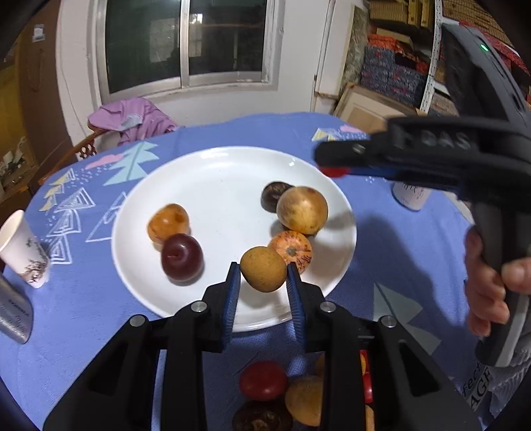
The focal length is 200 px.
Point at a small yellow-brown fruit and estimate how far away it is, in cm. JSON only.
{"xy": [262, 267], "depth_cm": 11.2}
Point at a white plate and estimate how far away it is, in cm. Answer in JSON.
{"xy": [218, 184], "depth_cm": 27.3}
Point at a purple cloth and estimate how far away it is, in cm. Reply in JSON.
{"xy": [137, 118], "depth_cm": 70.6}
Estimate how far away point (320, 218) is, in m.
0.168
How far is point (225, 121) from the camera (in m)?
1.189
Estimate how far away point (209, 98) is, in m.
1.051
